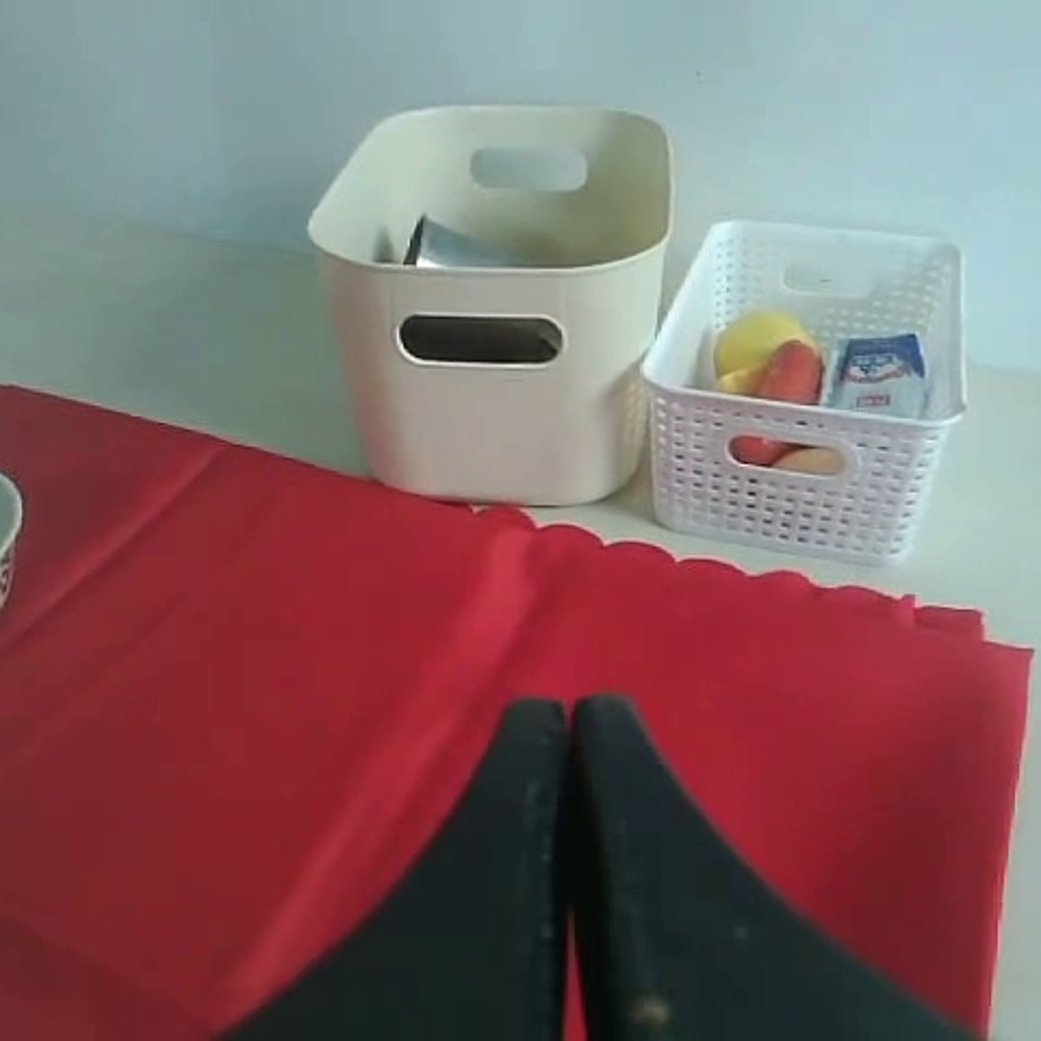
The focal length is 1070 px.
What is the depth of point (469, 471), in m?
0.56
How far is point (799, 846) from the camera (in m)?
0.39
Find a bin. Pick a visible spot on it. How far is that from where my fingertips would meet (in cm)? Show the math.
Where the fingertips would meet: at (565, 778), depth ≈ 12.0 cm
Bin: at (495, 369), depth ≈ 51.0 cm
Forward = object depth - fingertip depth = 51.0 - 12.0 = 39.0 cm
Right of the fingertips ≈ -2.8 cm
Down from the fingertips ≈ -8.6 cm
Total distance = √(forward² + right² + down²) = √(39.0² + (-2.8)² + (-8.6)²) = 40.0 cm
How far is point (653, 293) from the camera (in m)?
0.51
